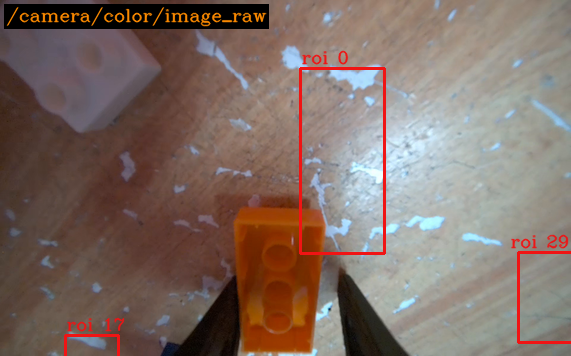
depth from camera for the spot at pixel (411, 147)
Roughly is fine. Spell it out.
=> Three inches
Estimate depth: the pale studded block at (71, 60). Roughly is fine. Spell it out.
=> Two inches
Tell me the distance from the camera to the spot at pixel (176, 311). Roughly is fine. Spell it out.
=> Four inches
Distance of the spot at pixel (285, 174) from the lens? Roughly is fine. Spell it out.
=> Three inches
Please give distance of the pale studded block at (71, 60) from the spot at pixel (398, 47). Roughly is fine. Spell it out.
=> Four inches
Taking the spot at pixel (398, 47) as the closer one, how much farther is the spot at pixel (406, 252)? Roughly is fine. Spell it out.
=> One inch
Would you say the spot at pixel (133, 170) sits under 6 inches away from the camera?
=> Yes
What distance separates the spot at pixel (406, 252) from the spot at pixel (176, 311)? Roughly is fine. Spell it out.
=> Four inches
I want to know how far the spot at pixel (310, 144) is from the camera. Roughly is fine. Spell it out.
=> Three inches
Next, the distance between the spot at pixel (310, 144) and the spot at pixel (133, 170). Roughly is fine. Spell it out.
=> Three inches
